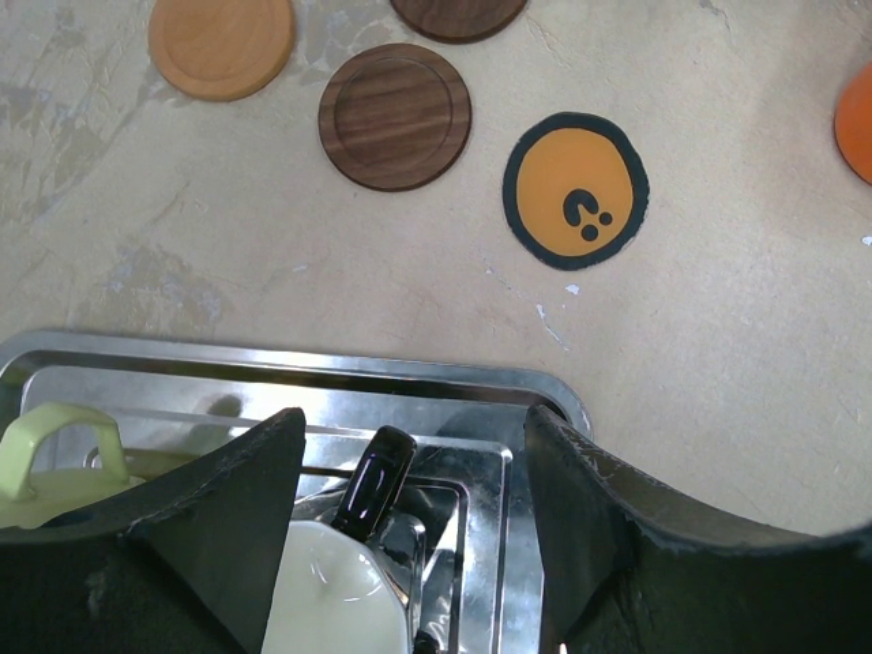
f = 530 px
Input: Is the silver tray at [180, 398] leftward or rightward of the gripper? Reply in plain English.
Output: Confirmed: left.
Input: How far do the fingertips need to slide left or right to match up with the dark brown coaster at [440, 19] in m? Reply in plain English.
Output: It comes to 0.009 m to the right.
Input: How far does the TCP still need to travel forward to reach the level of the silver tray in m? Reply in plain English.
Output: The silver tray is 0.096 m ahead.
